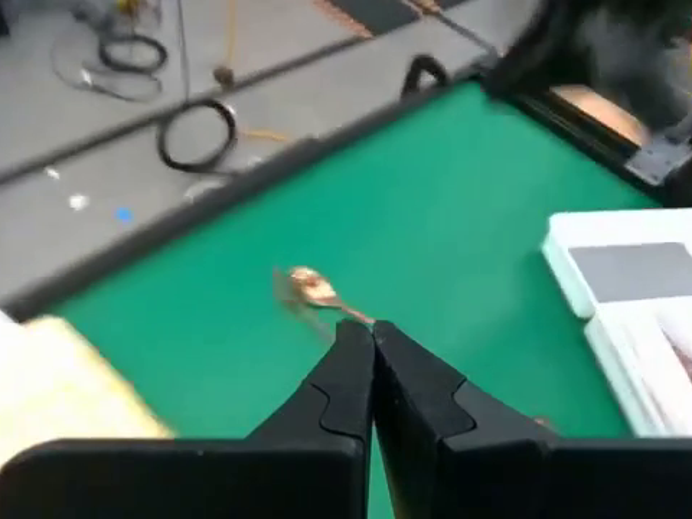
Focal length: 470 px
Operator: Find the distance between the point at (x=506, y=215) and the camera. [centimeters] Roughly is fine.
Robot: 63cm, roughly.
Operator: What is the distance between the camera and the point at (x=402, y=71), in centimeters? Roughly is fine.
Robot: It's about 234cm away.
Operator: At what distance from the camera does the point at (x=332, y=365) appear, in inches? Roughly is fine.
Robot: About 3in from the camera.
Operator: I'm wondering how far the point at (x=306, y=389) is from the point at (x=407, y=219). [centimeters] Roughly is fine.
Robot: About 54cm apart.
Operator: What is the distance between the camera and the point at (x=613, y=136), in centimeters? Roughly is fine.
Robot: Close to 77cm.
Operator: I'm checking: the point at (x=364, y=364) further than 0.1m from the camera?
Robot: No.
